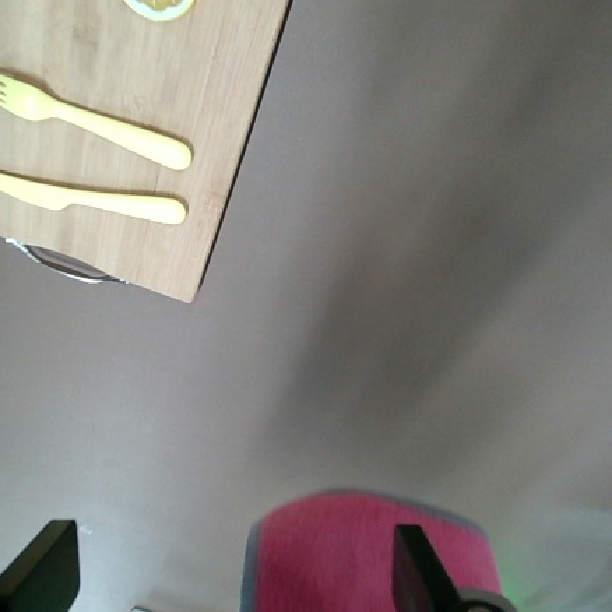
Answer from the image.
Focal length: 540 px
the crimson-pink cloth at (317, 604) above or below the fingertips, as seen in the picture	below
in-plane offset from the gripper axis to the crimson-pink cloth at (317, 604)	3 cm right, then 4 cm down
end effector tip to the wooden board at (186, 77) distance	32 cm
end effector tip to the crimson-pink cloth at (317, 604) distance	5 cm
